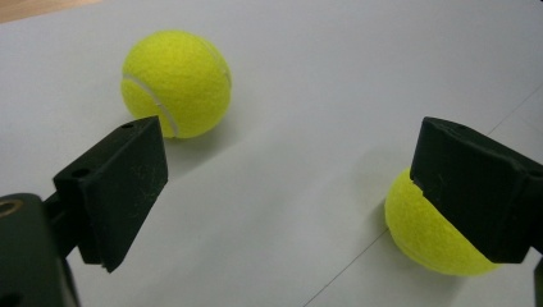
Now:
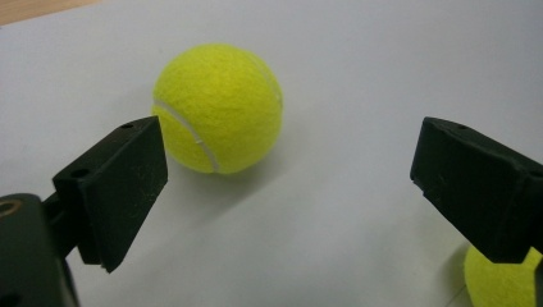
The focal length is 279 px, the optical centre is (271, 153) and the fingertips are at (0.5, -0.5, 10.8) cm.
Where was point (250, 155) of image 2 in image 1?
[202, 116]
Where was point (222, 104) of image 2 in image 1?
[176, 72]
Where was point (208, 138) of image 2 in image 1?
[165, 100]
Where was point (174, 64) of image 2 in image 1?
[138, 45]
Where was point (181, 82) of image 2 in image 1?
[143, 57]
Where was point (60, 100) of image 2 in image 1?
[43, 86]
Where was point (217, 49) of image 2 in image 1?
[172, 32]
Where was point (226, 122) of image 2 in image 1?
[179, 86]
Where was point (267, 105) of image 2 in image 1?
[213, 75]
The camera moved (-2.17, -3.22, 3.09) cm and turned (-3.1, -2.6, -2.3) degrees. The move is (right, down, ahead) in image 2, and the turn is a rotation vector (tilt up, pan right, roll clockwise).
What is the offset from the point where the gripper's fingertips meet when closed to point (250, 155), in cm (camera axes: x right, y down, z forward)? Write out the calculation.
Match in image 1: (202, 116)
Lens distortion: small
Corrected for the turn = (202, 116) rotated by (3.1, 2.6, 2.3) degrees = (217, 98)
Parallax in y = 98 - 155 = -57 px
Pixels from centre = 98 - 153 = -55 px
Depth = (focal length * move down - pixels from centre * move ahead) / parallax = (279 * (-3.22) - (-55) * 3.09) / (-57) = (-898.38 - (-169.95)) / (-57) = -728.43 / (-57) = 12.8 cm
Right of the camera = (x - centre x) * depth / focal length = (250 - 271) * 12.8 / 279 = -1.0 cm
Down from the camera = (y - centre y) * depth / focal length = (155 - 153) * 12.8 / 279 = 0.1 cm
Offset = (right, down, depth) - fingertips = (-1.0, 0.1, 12.8) - (0.5, -0.5, 10.8) = (-1.5, 0.6, 2.0) cm
Would closing now pinch that exact spot? no
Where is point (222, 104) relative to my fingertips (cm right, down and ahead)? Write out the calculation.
Match in image 1: (176, 72)
Lens distortion: small
Corrected for the turn = (176, 72) rotated by (3.1, 2.6, 2.3) degrees = (192, 53)
Parallax in y = 53 - 104 = -51 px
Pixels from centre = 53 - 153 = -100 px
Depth = (focal length * move down - pixels from centre * move ahead) / parallax = (279 * (-3.22) - (-100) * 3.09) / (-51) = (-898.38 - (-309)) / (-51) = -589.38 / (-51) = 11.6 cm
Right of the camera = (x - centre x) * depth / focal length = (222 - 271) * 11.6 / 279 = -2.0 cm
Down from the camera = (y - centre y) * depth / focal length = (104 - 153) * 11.6 / 279 = -2.0 cm
Offset = (right, down, depth) - fingertips = (-2.0, -2.0, 11.6) - (0.5, -0.5, 10.8) = (-2.5, -1.5, 0.8) cm
Would closing now pinch that exact spot? maybe
